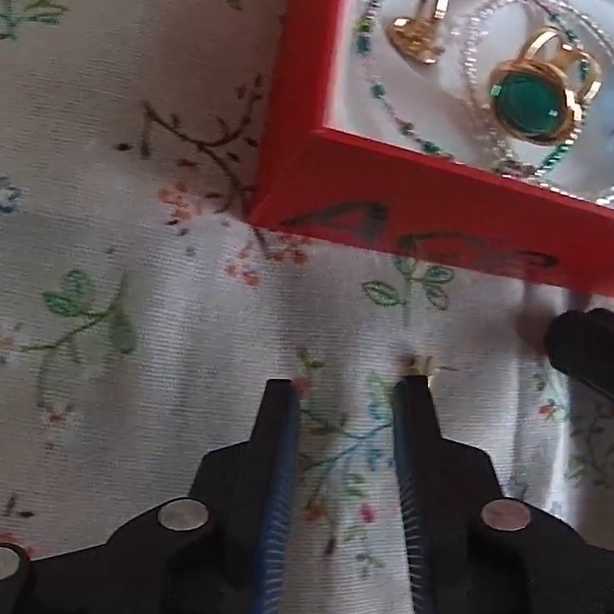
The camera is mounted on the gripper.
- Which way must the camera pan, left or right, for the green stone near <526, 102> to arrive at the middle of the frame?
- right
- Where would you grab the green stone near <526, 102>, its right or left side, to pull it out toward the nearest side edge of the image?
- right
